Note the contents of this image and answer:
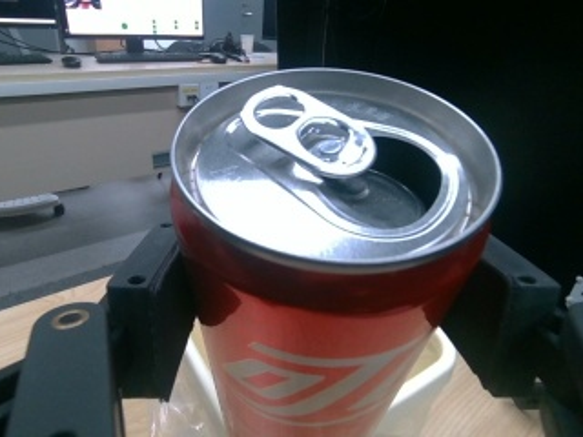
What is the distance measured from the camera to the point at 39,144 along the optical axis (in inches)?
54.12

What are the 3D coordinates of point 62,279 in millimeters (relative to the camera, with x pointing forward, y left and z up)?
(1534, 921, -245)

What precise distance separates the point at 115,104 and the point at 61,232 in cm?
76.4

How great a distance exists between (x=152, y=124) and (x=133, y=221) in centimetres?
61.9

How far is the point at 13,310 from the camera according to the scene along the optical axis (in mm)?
466

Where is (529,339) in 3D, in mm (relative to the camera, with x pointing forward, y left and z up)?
(75, -44, -22)

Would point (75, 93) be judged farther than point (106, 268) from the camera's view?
No

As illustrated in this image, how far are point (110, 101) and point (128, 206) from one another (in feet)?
2.627

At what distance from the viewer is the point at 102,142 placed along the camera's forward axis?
150.7 centimetres

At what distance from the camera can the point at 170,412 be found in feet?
0.828

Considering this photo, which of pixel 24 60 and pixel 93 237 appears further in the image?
pixel 93 237

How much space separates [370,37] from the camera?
0.671 m

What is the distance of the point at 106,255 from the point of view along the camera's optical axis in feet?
5.592

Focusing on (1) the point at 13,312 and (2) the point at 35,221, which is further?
(2) the point at 35,221

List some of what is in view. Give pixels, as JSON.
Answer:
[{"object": "can", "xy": [319, 301]}]

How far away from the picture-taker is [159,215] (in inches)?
81.63

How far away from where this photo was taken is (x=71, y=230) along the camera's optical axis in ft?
6.118
